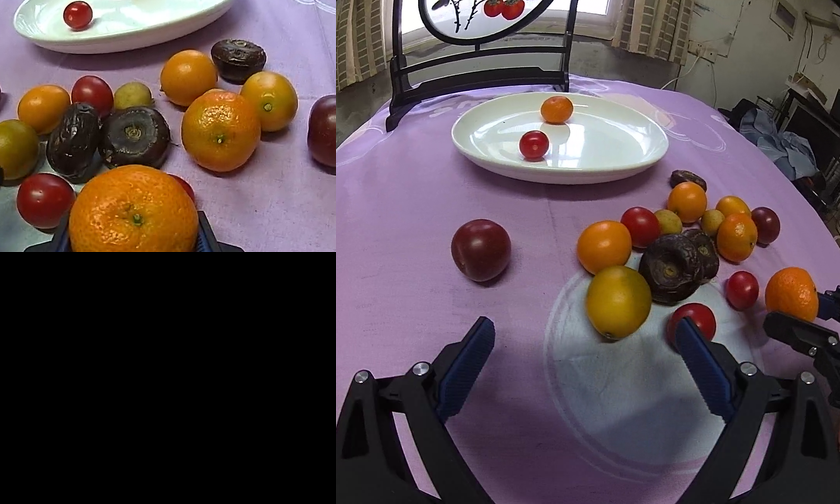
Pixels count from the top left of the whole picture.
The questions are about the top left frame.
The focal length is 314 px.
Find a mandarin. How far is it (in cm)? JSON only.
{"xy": [134, 227], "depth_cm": 9.2}
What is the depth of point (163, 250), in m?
0.091
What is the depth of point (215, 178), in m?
0.171
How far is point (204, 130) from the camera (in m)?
0.157
